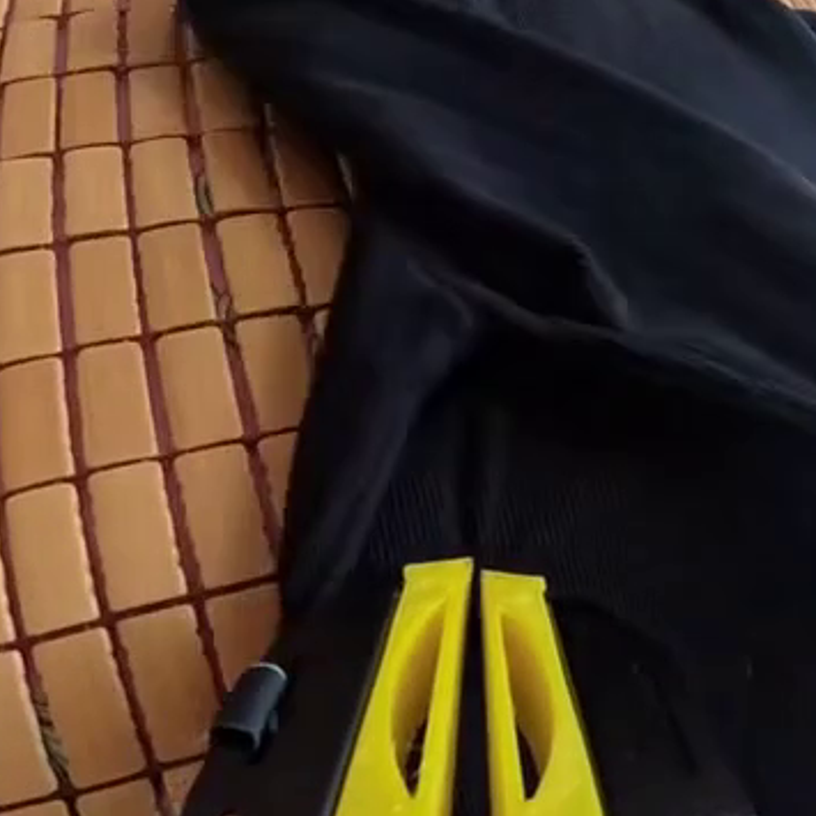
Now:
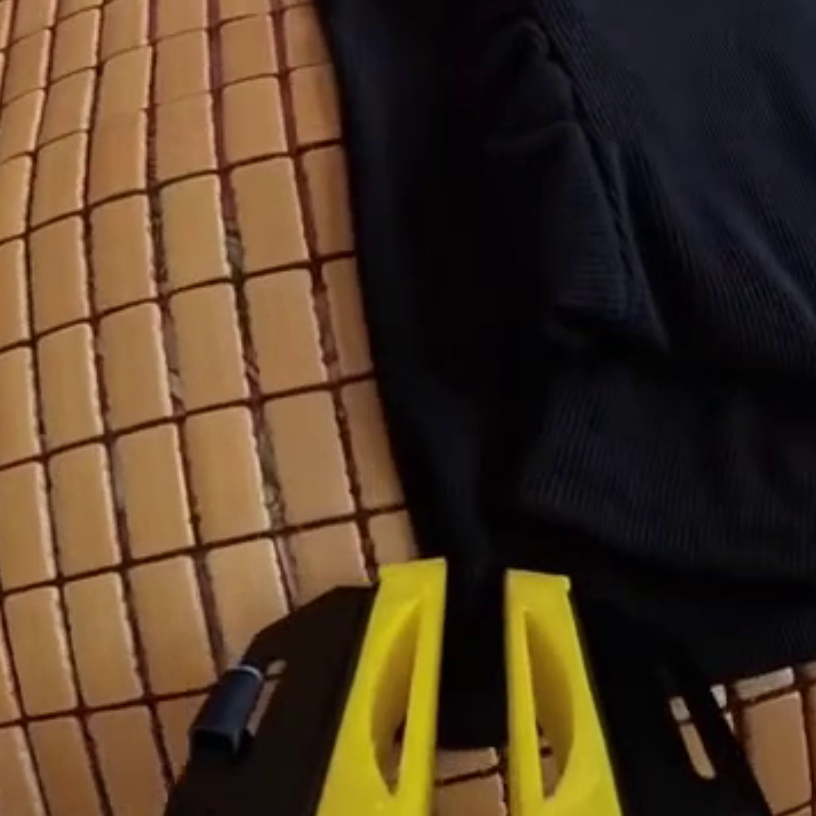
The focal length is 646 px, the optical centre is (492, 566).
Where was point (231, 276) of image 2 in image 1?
[64, 798]
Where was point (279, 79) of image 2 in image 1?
[77, 485]
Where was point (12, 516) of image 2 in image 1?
out of view
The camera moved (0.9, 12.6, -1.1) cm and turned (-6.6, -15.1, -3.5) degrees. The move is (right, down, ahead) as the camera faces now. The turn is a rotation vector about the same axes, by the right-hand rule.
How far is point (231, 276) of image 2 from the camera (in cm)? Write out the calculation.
In image 1: (64, 798)
Lens distortion: too large to triangulate
Depth ~ 18.0 cm
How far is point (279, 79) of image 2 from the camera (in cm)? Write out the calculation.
In image 1: (77, 485)
Lens distortion: too large to triangulate
Depth ~ 18.4 cm
